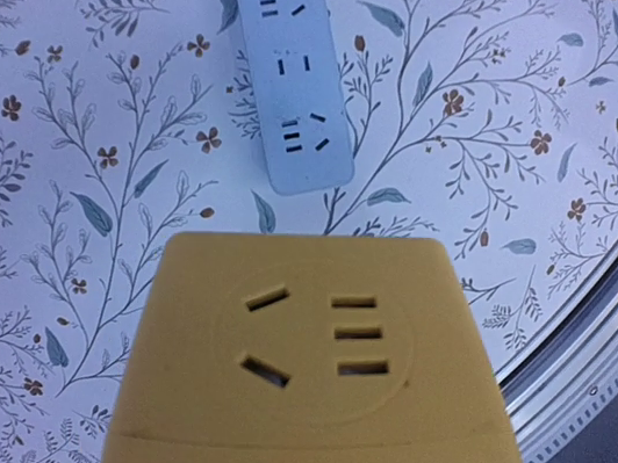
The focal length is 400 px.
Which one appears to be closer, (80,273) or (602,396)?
(80,273)

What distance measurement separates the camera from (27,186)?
0.678ft

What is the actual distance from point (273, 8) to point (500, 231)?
197mm

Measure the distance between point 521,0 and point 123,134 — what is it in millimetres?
268

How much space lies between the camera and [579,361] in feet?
0.945

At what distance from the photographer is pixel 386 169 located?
0.228m

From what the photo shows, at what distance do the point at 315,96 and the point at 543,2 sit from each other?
0.185 metres

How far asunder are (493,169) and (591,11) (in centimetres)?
15.8

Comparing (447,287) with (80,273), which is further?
(80,273)

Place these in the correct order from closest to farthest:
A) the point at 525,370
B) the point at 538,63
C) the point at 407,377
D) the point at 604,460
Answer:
the point at 407,377
the point at 538,63
the point at 525,370
the point at 604,460

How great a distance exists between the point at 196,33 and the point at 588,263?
32.5 cm

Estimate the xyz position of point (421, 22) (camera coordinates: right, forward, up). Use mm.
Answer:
(68, 208, 124)

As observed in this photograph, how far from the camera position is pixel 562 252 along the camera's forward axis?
0.257 metres

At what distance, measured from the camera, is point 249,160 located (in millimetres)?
219

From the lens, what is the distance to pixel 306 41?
180 mm

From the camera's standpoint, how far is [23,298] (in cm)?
22.4

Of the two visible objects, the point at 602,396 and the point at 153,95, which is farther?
the point at 602,396

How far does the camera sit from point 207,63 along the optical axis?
7.98 inches

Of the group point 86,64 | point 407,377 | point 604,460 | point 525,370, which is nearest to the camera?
point 407,377

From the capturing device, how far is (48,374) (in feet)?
0.788

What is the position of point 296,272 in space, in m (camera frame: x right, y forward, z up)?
(-0.002, 0.068, -0.007)

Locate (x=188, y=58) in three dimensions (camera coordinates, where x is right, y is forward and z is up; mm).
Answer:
(-67, 201, 97)

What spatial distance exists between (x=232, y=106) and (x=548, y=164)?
0.697 feet
